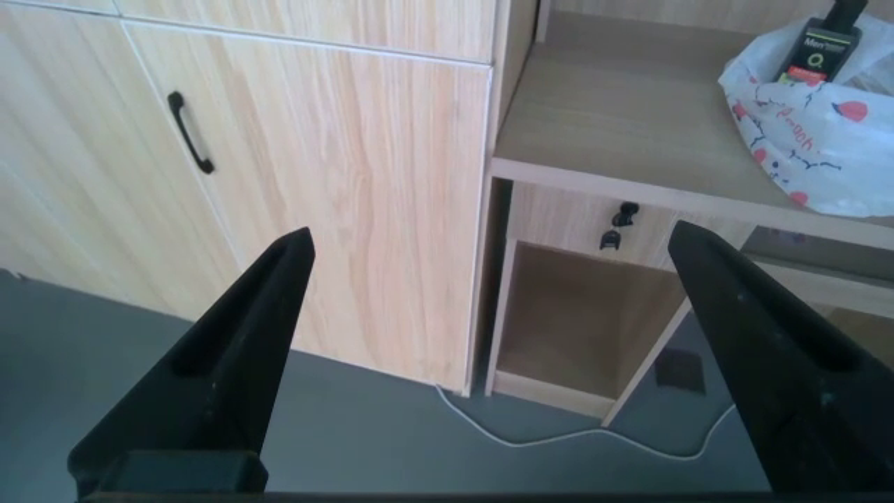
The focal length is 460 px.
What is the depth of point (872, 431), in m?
0.068
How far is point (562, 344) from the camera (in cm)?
104.2
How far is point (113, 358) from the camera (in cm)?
126.6
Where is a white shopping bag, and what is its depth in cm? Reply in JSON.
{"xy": [819, 126], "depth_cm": 45.9}
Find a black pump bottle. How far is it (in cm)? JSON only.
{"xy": [824, 50], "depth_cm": 56.4}
